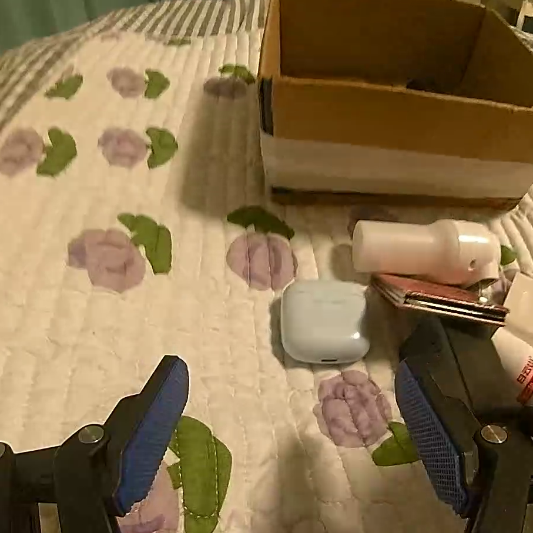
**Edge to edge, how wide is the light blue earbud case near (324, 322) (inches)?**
1.8 inches

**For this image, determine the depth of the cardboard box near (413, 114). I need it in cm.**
18.5 centimeters

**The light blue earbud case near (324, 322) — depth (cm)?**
18.6 centimeters

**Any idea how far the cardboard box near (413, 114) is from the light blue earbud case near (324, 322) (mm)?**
127 millimeters

